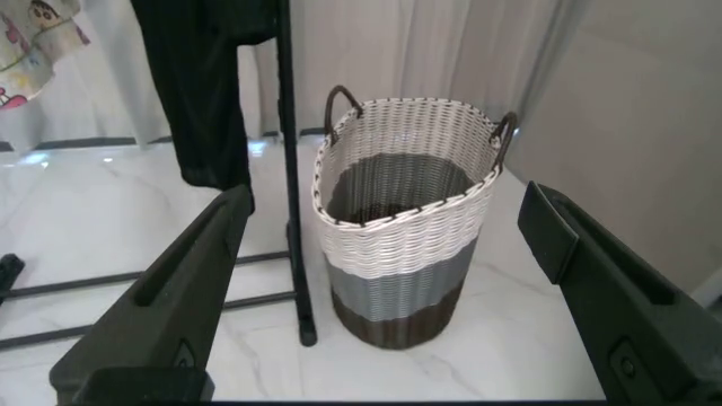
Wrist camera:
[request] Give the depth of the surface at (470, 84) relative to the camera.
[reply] 167.8 centimeters
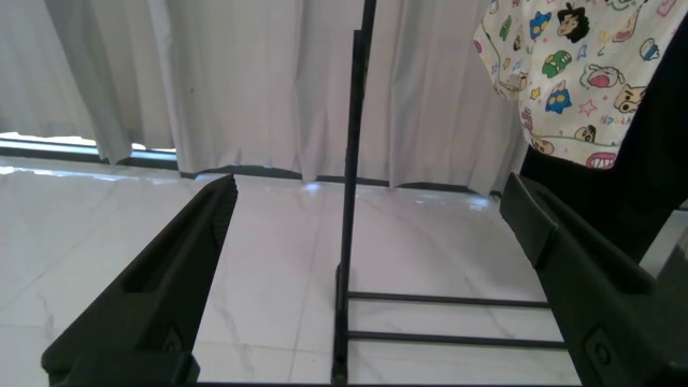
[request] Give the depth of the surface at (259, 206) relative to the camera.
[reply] 144.8 centimeters
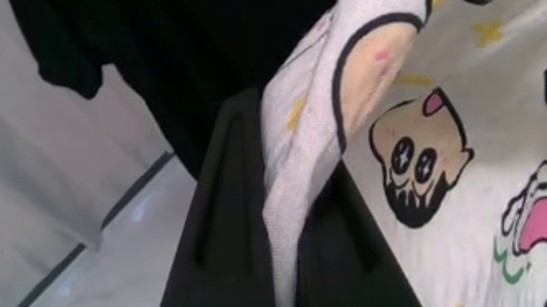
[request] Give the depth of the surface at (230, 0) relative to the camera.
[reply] 60.0 centimeters
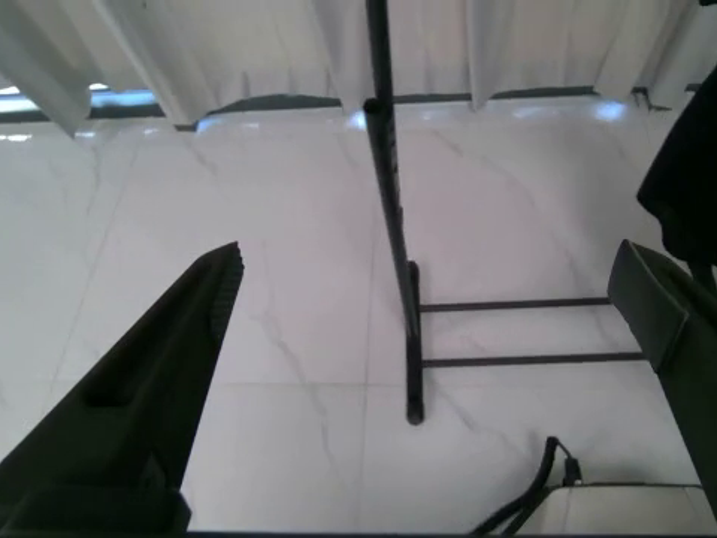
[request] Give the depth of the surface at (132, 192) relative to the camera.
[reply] 152.8 centimeters
